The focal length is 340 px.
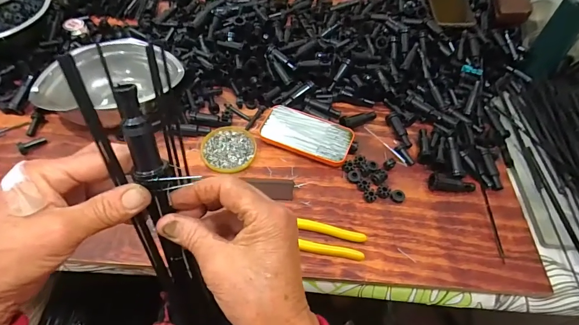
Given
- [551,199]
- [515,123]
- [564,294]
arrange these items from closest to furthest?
1. [564,294]
2. [551,199]
3. [515,123]

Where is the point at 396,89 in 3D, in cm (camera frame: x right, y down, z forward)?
(19.1, -13.0, 61.6)

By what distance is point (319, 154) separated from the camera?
533 millimetres

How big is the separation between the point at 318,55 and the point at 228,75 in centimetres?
16.7

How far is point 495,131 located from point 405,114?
15.4 cm

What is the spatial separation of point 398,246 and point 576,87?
510 mm

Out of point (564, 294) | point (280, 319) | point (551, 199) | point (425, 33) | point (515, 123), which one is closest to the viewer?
point (280, 319)

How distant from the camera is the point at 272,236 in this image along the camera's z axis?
0.756 feet

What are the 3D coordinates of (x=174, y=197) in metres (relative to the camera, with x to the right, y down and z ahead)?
(-0.083, 0.026, 0.250)

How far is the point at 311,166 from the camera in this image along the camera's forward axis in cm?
54.4

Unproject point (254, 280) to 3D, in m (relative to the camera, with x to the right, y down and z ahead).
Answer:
(-0.022, 0.076, 0.221)

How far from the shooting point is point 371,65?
643 millimetres

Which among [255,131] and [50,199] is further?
[255,131]

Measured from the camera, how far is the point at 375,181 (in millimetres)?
516

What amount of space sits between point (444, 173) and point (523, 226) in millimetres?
128

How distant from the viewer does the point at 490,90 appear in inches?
26.11

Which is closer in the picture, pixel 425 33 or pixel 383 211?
pixel 383 211

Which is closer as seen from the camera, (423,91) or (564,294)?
(564,294)

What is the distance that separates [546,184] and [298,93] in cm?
43.1

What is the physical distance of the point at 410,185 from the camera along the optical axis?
0.529 meters

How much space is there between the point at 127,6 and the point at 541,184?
86.2 cm

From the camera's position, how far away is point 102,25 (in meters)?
0.690

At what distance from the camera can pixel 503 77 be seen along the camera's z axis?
67.2 centimetres
